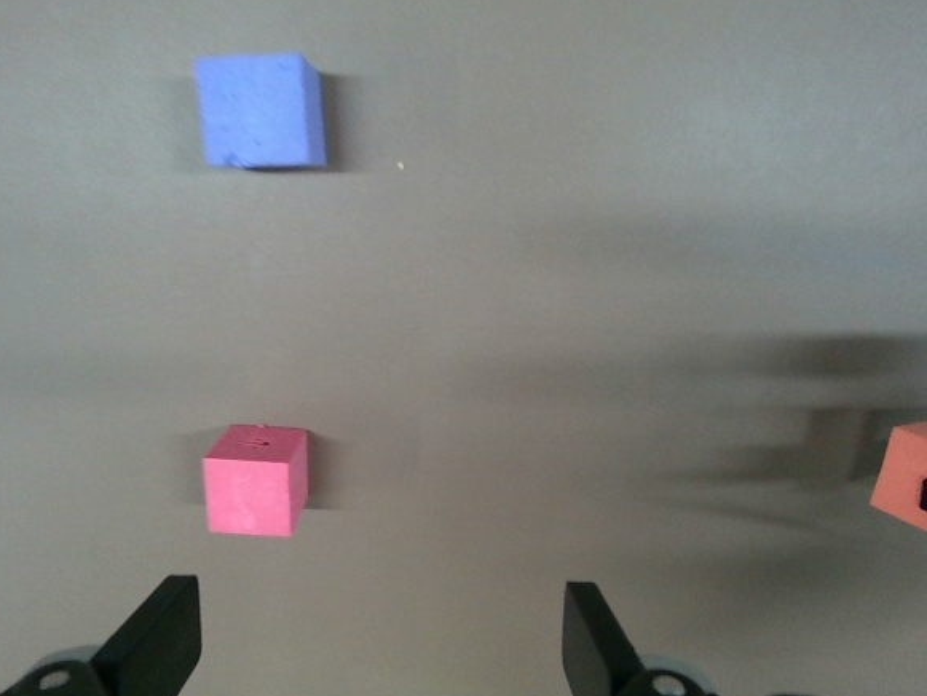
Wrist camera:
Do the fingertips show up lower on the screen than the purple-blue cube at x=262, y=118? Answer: yes
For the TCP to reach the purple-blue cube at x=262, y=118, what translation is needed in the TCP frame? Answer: left: 82 millimetres, up: 196 millimetres, forward: 208 millimetres
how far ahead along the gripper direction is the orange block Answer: about 238 millimetres
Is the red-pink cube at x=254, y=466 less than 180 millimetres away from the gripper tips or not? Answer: no
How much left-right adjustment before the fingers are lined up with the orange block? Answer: right: 326 millimetres
